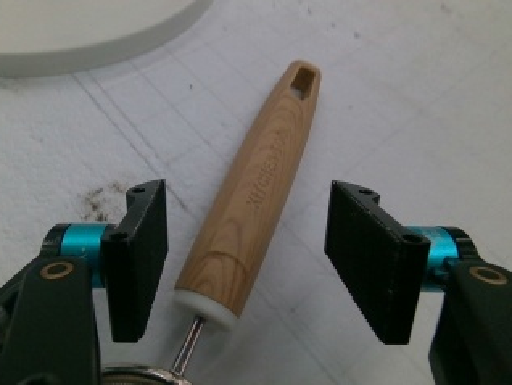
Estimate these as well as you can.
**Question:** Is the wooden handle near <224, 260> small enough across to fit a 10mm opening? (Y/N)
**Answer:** N

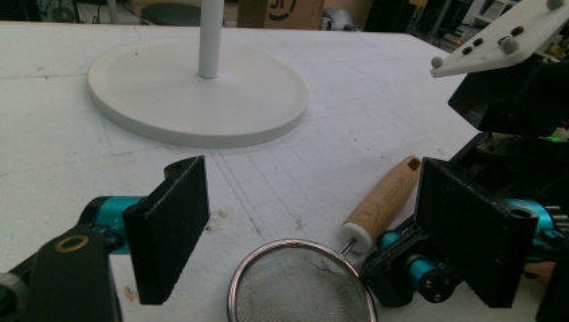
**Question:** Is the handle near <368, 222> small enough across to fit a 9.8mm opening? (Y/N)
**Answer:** N

